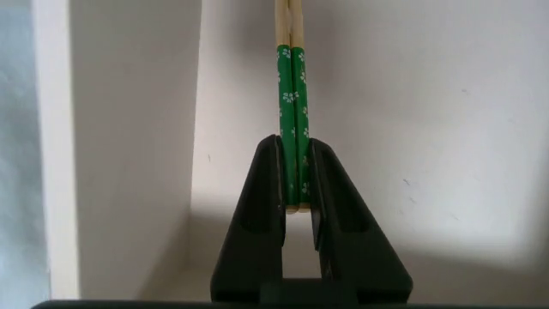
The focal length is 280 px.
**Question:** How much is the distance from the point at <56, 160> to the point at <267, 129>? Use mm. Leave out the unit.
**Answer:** 160

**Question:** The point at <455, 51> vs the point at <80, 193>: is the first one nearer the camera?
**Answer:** no

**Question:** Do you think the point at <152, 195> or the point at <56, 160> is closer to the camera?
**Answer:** point at <56, 160>

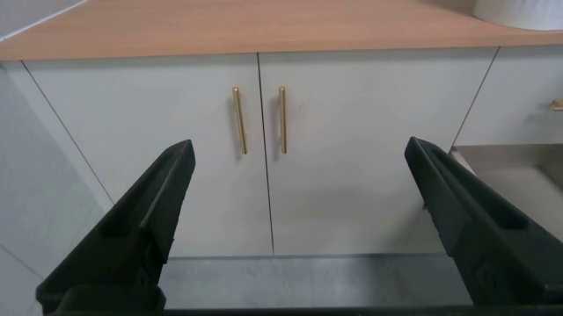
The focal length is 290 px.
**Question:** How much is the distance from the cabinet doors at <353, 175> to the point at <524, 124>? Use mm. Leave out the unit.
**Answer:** 351

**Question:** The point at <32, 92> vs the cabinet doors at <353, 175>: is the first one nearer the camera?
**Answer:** yes

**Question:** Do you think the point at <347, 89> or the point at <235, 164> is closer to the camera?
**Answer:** point at <347, 89>

